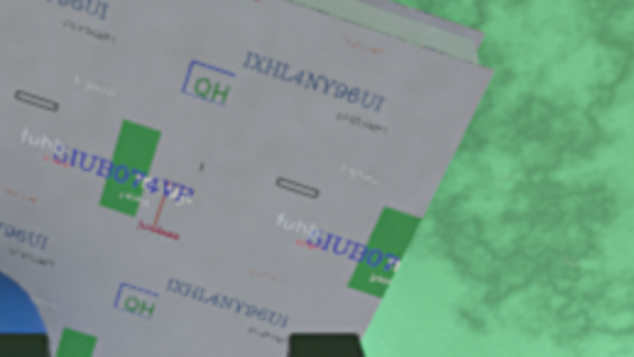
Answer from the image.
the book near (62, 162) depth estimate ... 8.3 inches
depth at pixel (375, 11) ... 8.3 inches
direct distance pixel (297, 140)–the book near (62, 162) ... 1.9 inches
